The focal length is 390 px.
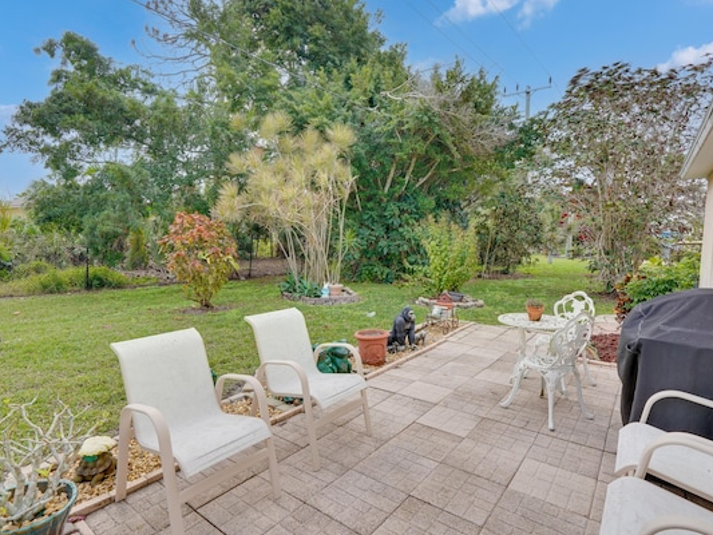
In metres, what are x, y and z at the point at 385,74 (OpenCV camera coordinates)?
(0.87, -5.79, 11.77)

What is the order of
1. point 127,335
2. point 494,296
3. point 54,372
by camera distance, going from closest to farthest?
point 54,372 < point 127,335 < point 494,296

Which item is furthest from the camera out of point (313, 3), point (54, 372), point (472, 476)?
point (313, 3)

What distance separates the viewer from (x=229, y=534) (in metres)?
1.94

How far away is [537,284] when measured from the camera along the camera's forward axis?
11144 mm

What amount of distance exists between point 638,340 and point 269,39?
53.4 feet

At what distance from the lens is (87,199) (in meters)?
9.68

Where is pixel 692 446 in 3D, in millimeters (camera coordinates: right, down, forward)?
(1351, 718, 1637)

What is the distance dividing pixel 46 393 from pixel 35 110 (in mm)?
8658

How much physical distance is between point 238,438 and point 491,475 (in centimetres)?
155

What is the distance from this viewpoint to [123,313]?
270 inches

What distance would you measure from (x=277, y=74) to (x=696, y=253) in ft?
38.2

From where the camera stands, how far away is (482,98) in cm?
1062

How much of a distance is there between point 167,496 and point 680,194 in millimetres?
10436

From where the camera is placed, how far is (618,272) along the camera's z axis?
9.21 m

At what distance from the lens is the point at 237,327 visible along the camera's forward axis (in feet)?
20.0

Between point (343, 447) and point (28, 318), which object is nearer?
point (343, 447)

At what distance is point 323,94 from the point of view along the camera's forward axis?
11.5m

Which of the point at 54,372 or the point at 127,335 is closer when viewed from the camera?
the point at 54,372

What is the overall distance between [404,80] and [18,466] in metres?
12.0

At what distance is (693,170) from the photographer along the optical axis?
4722mm

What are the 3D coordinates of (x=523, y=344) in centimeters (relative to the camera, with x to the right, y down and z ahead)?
(159, 73, 382)

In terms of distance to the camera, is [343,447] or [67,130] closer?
[343,447]
